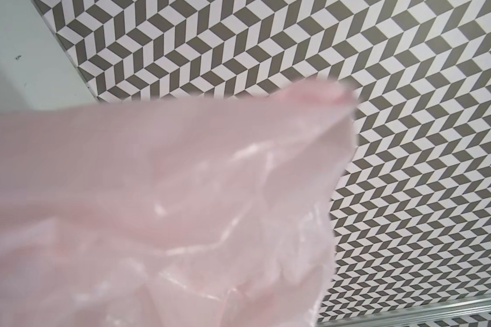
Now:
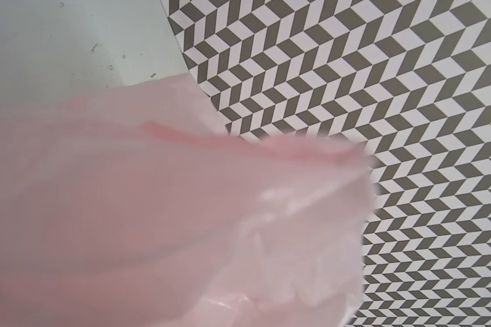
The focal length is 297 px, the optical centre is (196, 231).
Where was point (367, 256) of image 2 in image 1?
hidden
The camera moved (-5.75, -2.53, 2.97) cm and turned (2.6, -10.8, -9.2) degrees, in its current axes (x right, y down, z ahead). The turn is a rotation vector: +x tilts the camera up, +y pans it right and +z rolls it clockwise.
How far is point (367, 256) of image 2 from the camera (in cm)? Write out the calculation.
In image 1: hidden, so can't triangulate
Depth: about 58.9 cm
